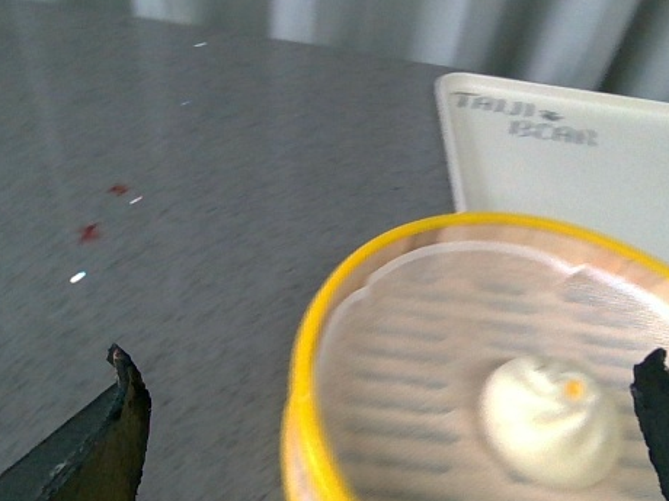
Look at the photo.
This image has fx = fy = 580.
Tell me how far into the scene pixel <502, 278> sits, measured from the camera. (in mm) 324
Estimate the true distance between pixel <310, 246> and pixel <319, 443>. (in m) 0.194
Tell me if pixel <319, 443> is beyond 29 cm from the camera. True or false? false
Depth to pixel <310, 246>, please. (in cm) 38.2
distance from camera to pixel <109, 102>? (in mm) 488
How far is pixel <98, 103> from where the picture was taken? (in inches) 19.1
